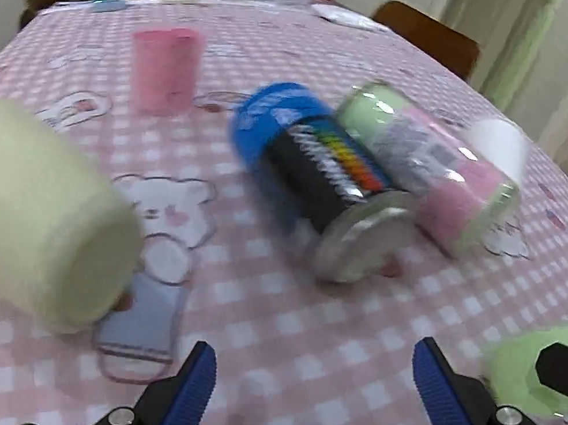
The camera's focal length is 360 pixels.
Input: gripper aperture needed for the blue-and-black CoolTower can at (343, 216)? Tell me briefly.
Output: 2.2 in or so.
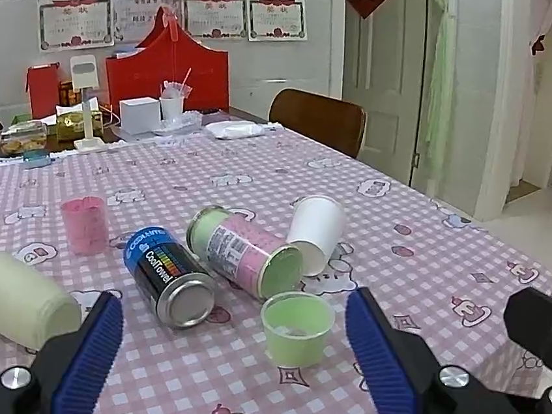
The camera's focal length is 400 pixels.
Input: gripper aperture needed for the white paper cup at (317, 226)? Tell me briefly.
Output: 2.4 in or so.
